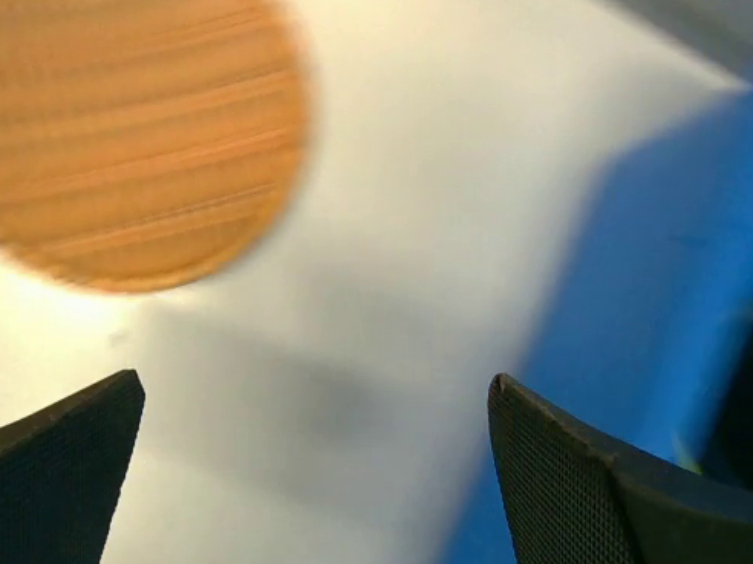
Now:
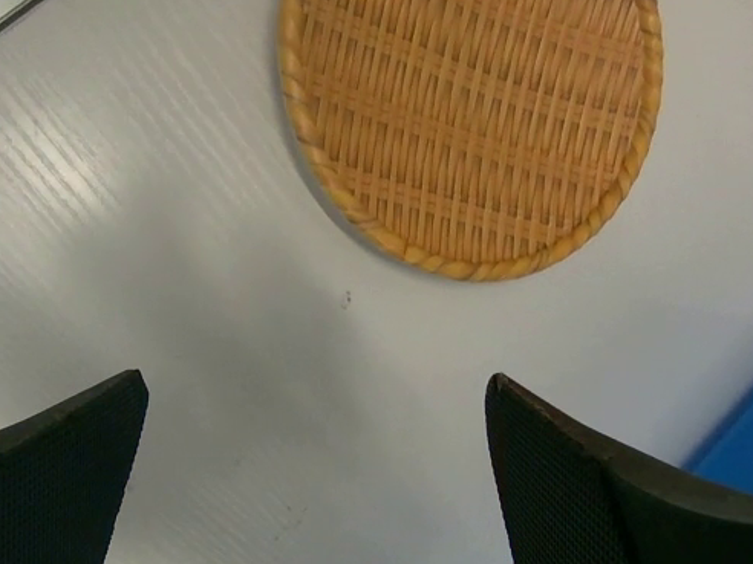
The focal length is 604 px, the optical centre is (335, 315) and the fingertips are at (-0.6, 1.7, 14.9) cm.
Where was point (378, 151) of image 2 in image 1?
[60, 220]
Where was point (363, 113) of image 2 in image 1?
[31, 200]
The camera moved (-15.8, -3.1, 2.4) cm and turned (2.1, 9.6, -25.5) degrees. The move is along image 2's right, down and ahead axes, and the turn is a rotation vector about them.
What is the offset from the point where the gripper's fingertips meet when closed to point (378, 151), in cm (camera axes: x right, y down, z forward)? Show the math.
Match in image 1: (60, 220)
Lens distortion: small
With the camera's turn undone = (60, 220) rotated by (-2.1, -9.6, 25.5) degrees = (5, 94)
Parallax in x = 5 − 378 = -373 px
Pixels from centre = 5 − 335 = -330 px
Depth = (focal length × move right − pixels from centre × move ahead) ÷ parallax = (604 × (-15.8) − (-330) × 2.4) ÷ (-373) = (-9543.2 − (-792)) ÷ (-373) = -8751.2 ÷ (-373) = 23.5 cm
Right of the camera = (x − centre x) × depth ÷ focal length = (378 − 335) × 23.5 ÷ 604 = 1.7 cm
Down from the camera = (y − centre y) × depth ÷ focal length = (151 − 315) × 23.5 ÷ 604 = -6.4 cm
Offset = (right, down, depth) − fingertips = (1.7, -6.4, 23.5) − (-0.6, 1.7, 14.9) = (2.3, -8.1, 8.6) cm
Between the fingers? no
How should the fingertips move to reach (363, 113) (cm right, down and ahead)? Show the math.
Match in image 1: (31, 200)
Lens distortion: small
With the camera's turn undone = (31, 200) rotated by (-2.1, -9.6, 25.5) degrees = (-16, 59)
Parallax in x = -16 − 363 = -379 px
Pixels from centre = -16 − 335 = -351 px
Depth = (focal length × move right − pixels from centre × move ahead) ÷ parallax = (604 × (-15.8) − (-351) × 2.4) ÷ (-379) = (-9543.2 − (-842.4)) ÷ (-379) = -8700.8 ÷ (-379) = 23.0 cm
Right of the camera = (x − centre x) × depth ÷ focal length = (363 − 335) × 23.0 ÷ 604 = 1.1 cm
Down from the camera = (y − centre y) × depth ÷ focal length = (113 − 315) × 23.0 ÷ 604 = -7.7 cm
Offset = (right, down, depth) − fingertips = (1.1, -7.7, 23.0) − (-0.6, 1.7, 14.9) = (1.7, -9.4, 8.1) cm
Between the fingers? no
